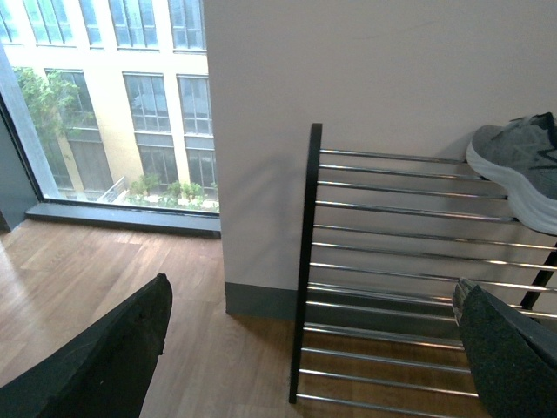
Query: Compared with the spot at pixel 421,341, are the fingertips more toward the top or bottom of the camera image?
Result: The fingertips are closer to the top edge than the spot at pixel 421,341.
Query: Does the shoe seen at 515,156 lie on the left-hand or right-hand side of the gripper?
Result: Right, judging by the image.
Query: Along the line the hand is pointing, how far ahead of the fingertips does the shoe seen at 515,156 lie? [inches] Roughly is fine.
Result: That'd be 12 in.
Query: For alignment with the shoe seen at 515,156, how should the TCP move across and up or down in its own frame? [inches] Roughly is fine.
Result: You'd move 10 in to the right and 3 in down.
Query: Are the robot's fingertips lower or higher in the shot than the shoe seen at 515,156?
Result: In the shot, the robot's fingertips appear lower than the shoe seen at 515,156.
